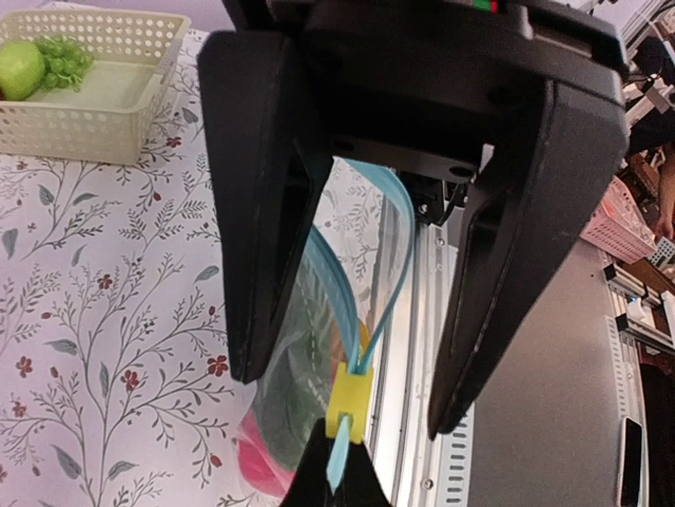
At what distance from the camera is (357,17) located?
60 mm

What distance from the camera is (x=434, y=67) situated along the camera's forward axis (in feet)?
0.208

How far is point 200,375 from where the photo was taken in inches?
10.35

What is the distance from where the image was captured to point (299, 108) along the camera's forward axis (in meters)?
0.078

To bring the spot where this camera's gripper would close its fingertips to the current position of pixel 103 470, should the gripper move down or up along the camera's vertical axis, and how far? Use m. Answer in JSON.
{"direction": "down", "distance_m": 0.113}

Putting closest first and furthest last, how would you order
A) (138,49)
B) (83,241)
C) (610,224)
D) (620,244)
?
(83,241), (138,49), (610,224), (620,244)

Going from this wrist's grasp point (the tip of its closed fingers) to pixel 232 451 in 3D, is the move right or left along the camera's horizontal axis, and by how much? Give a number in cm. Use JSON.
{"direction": "left", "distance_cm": 7.9}

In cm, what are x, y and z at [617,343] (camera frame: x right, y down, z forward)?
(50.4, 16.9, 48.7)

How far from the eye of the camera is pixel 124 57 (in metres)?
0.390

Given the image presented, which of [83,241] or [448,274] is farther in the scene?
[448,274]

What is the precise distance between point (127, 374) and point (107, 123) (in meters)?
0.220

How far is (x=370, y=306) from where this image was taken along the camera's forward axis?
1.151ft

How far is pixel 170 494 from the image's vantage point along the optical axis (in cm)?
20.6

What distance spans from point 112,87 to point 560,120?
1.614ft

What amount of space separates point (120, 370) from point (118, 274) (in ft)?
0.278

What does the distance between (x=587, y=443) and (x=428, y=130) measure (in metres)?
0.509

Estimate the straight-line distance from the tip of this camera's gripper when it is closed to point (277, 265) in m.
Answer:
0.050

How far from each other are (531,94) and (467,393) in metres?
0.064

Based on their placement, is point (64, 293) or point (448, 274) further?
point (448, 274)

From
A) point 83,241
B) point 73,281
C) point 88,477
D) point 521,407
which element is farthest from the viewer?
point 521,407

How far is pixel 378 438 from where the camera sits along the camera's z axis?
28.6cm

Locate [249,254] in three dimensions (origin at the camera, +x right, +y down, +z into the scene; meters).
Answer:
(-0.017, 0.001, 0.072)

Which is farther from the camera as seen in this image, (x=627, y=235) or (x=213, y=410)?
(x=627, y=235)

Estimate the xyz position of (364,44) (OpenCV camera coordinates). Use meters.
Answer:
(0.006, -0.040, 0.062)

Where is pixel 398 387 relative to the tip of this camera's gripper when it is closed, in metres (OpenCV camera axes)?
(0.060, 0.078, 0.224)

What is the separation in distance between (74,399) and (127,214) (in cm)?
17.6

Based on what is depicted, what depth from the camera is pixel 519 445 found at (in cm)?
32.6
